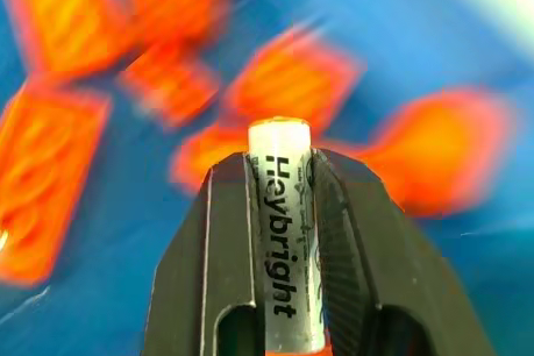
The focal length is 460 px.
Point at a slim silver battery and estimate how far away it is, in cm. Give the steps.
Pixel: (279, 141)
Endpoints: (277, 117), (295, 353)
Span in the image = √((295 − 277)² + (353 − 117)²) = 237 px
Real span ≈ 4.7 cm
Distance from the camera = focal length × real span / span in the image = 460 × 4.7 / 237 = 9.1 cm
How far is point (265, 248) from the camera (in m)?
0.09
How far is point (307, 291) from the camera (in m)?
0.09
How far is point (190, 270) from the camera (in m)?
0.07
